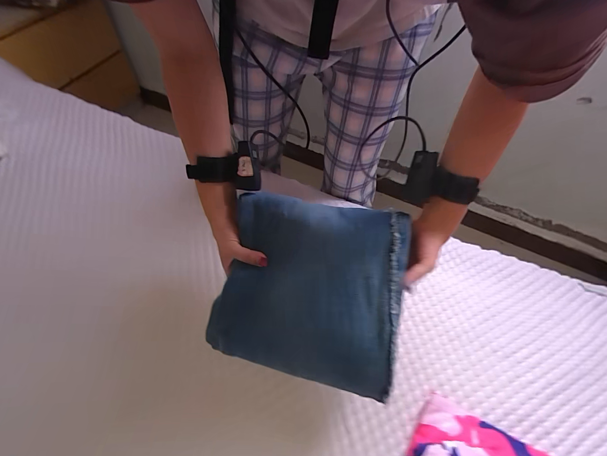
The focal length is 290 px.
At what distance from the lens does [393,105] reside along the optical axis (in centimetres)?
52.1

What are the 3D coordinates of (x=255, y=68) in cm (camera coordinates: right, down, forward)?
(-8.4, -28.0, 51.3)

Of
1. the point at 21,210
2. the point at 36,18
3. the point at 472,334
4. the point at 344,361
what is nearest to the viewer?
the point at 344,361

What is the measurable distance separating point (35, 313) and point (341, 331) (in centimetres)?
53.4

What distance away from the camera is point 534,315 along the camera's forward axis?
1.838 ft

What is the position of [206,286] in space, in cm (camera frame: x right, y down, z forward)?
(-17.9, 10.9, 54.2)

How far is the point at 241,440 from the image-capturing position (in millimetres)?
437

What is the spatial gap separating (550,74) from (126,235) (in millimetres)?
678

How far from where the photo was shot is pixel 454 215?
1.330 ft

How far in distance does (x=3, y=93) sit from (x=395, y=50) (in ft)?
2.975

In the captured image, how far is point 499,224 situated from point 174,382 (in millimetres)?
1175

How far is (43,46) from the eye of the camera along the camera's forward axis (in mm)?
954

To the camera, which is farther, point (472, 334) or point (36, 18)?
point (36, 18)

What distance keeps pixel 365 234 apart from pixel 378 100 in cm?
25.9

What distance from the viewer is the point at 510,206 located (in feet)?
3.360

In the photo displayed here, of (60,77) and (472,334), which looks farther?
(60,77)

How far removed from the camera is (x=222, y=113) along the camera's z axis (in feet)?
1.365

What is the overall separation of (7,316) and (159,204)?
1.025ft

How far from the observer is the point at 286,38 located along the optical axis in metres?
0.468

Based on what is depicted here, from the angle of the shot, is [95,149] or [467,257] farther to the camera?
[95,149]

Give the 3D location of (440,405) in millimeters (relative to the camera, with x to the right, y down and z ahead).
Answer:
(216, 280, 461)

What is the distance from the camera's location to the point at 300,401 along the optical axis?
45.9 cm

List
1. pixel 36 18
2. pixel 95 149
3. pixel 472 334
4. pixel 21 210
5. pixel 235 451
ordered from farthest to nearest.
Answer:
pixel 36 18, pixel 95 149, pixel 21 210, pixel 472 334, pixel 235 451
